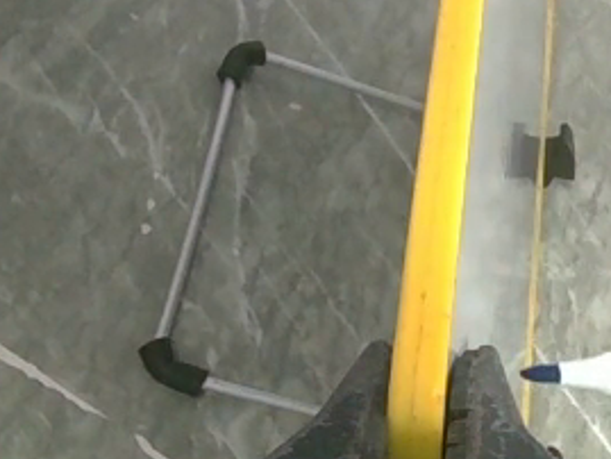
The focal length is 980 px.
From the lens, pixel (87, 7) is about 41.8 cm away.
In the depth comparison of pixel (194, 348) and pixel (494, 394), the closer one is pixel (494, 394).
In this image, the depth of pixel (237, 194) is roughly 40.6 cm.
